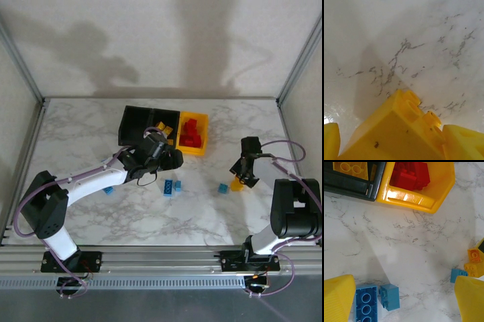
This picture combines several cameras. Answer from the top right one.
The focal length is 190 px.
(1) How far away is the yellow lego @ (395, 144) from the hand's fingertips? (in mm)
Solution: 13 millimeters
